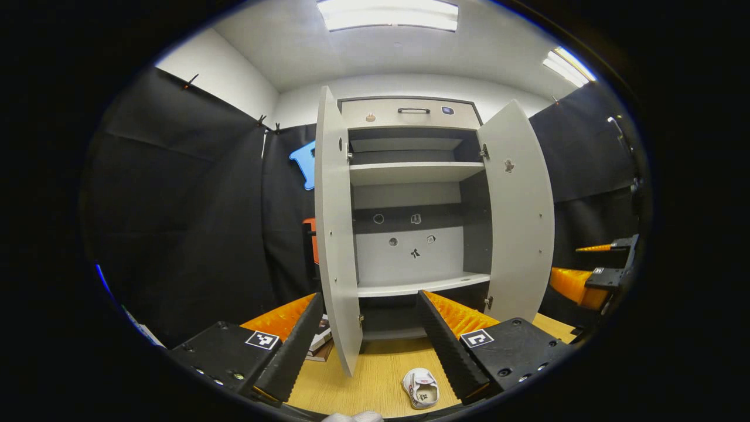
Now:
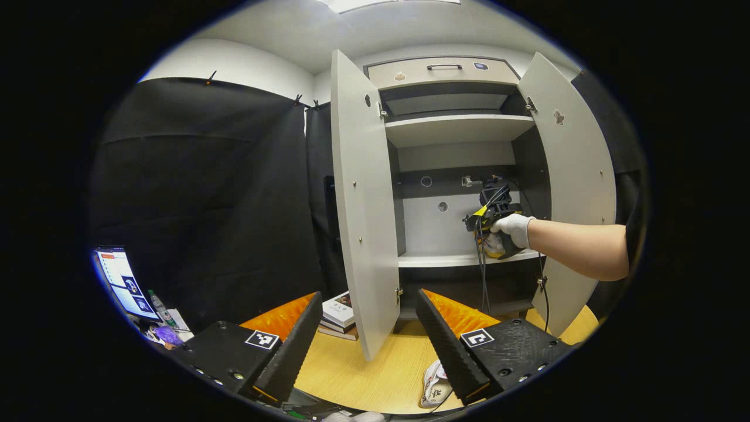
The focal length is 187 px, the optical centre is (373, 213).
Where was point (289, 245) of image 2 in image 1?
[242, 273]
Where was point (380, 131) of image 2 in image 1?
[346, 173]
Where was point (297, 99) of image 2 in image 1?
[261, 120]
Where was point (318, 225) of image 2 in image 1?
[271, 255]
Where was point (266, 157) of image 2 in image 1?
[223, 180]
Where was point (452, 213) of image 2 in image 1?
[401, 247]
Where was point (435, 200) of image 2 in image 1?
[386, 236]
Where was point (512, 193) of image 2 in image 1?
[457, 228]
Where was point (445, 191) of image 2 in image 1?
[395, 228]
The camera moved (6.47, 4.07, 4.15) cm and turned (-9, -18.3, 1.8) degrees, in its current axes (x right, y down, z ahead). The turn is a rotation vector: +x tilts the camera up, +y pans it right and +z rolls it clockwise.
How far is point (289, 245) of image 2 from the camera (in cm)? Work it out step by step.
In image 1: (242, 273)
Lens distortion: too large to triangulate
Estimated depth ≈ 98.1 cm
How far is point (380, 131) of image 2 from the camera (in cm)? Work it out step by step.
In image 1: (346, 173)
Lens distortion: too large to triangulate
Estimated depth ≈ 45.9 cm
